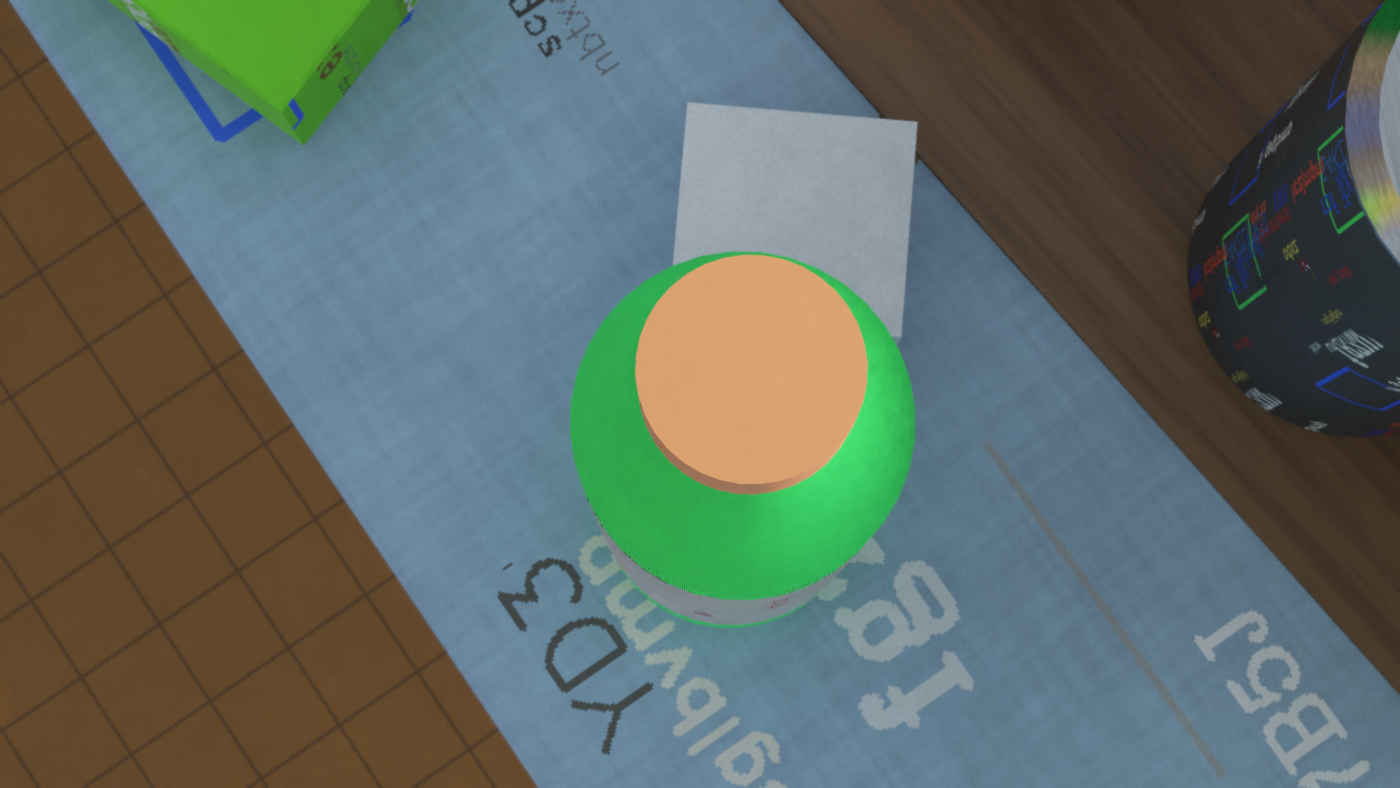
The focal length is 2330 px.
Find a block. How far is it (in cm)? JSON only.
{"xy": [802, 195], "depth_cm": 45.0}
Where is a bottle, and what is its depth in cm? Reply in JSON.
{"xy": [740, 434], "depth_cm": 29.9}
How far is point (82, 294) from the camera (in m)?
1.284
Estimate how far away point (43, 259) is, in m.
1.287
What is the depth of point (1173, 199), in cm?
47.3
